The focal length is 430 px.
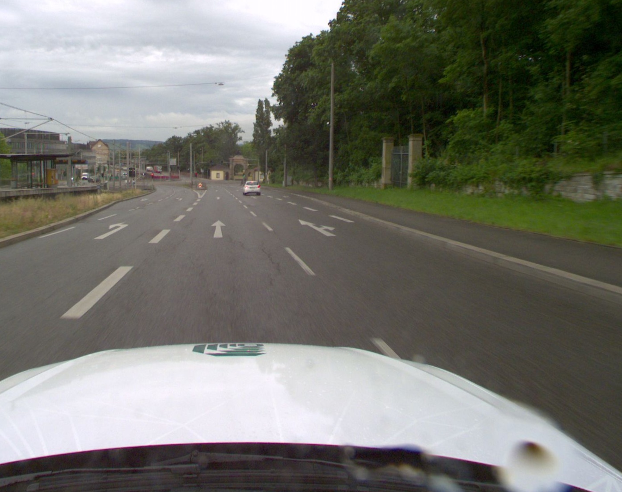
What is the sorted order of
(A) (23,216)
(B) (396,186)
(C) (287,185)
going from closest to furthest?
(A) (23,216) → (B) (396,186) → (C) (287,185)

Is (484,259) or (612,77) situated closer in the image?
(484,259)

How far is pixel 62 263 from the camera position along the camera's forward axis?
786 cm

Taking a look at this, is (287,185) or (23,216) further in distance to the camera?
(287,185)

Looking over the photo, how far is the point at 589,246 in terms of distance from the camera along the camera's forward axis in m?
9.92

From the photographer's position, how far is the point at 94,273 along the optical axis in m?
7.10

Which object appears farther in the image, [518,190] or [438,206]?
[518,190]

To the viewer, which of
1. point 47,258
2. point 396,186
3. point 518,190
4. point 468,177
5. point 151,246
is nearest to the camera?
point 47,258

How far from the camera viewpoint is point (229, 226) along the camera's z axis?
14786mm

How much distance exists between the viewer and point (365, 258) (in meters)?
9.22

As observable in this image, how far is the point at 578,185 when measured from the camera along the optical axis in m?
16.8

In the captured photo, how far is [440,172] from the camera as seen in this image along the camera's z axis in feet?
82.6

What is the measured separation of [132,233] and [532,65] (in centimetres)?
2164

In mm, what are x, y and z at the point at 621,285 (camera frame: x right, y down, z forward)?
(3877, 425, 6703)

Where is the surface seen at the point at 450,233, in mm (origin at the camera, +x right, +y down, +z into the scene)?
(3403, -406, 12199)

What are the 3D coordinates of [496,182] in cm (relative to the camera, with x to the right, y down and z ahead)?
(783, -291, 2094)

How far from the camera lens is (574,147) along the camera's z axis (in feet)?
59.4

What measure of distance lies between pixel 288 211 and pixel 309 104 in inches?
1328

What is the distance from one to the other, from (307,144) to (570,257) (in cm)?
4367

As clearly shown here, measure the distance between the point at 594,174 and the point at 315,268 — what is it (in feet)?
40.5

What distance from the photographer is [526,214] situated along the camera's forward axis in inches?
573

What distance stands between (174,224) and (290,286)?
9.90 metres

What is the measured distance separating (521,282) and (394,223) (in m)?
7.66
